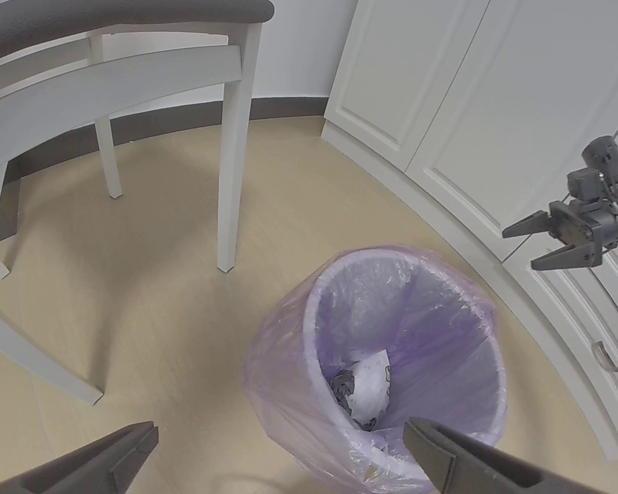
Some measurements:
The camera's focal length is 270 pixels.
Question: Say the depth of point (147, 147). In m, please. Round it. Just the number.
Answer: 0.75

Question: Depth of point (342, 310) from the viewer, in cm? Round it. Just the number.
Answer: 29

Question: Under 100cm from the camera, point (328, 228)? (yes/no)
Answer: Yes

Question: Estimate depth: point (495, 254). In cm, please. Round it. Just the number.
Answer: 69

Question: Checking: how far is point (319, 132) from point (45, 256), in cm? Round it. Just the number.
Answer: 104

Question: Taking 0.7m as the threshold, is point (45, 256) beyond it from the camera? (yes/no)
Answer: No

